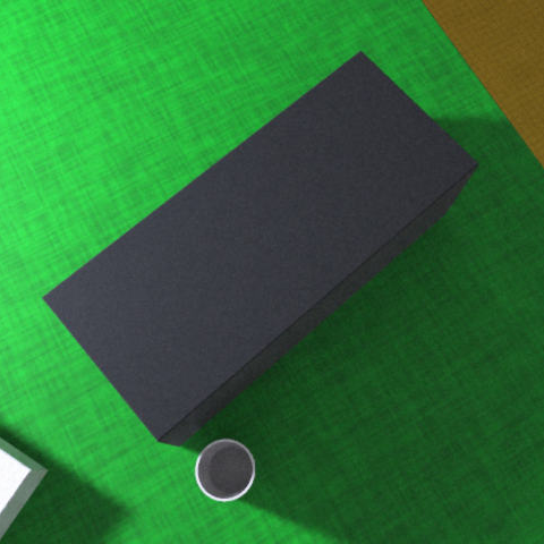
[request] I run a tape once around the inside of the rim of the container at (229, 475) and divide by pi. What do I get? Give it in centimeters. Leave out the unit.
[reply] 2.8
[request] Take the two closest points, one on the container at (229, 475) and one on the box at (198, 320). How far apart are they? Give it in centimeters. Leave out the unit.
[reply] 1.5
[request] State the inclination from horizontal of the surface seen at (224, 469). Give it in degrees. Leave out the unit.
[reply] 0
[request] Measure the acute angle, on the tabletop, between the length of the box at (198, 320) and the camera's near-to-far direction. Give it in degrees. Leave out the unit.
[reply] 50
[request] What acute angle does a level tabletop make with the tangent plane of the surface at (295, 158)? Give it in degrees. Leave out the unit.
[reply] 0
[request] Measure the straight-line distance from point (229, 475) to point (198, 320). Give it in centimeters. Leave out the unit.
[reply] 10.6
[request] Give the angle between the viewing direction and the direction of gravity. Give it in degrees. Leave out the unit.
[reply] 16
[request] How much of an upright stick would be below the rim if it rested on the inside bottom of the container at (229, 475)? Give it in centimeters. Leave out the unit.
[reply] 4.7
